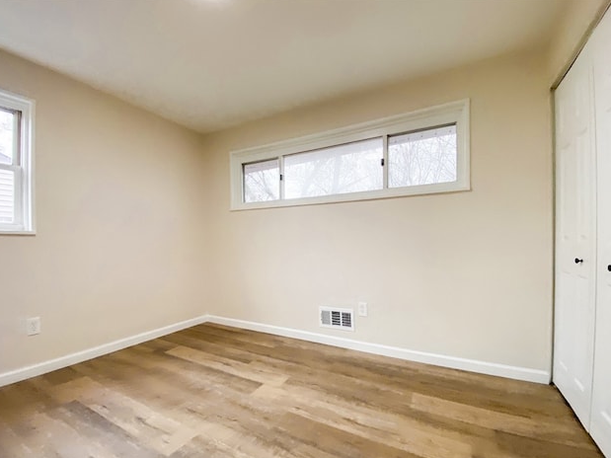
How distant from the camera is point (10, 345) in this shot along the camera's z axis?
2.09 m

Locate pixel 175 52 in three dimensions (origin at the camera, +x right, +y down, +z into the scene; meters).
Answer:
(-0.98, -1.33, 2.14)

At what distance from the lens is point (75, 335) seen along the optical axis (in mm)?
2456

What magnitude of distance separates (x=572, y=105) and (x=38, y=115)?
151 inches

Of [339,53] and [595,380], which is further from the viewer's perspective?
[339,53]

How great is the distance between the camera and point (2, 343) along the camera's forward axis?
2.05m

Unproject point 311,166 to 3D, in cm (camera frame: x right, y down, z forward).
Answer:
(6, -68, 305)

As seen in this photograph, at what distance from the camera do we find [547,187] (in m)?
2.02

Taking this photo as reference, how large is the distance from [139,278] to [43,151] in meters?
1.40

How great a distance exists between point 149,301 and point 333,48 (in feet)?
9.90

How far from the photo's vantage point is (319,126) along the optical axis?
9.62ft

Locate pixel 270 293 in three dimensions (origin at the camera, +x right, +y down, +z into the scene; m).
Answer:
(-0.40, 0.74, 3.22)

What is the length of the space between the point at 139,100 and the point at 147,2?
1385 mm

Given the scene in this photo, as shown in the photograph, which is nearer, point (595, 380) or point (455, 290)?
point (595, 380)

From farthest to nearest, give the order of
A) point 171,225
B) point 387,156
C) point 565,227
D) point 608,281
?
point 171,225, point 387,156, point 565,227, point 608,281

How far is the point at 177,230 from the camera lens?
3410 mm

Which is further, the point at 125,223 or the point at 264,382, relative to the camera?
the point at 125,223

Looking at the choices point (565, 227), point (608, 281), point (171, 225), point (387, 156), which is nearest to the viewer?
point (608, 281)

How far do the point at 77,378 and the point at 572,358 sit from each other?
3.43 m

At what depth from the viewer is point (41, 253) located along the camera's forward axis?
227cm

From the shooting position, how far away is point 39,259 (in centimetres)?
226

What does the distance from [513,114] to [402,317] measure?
1825 mm

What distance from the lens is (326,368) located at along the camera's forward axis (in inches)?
91.4
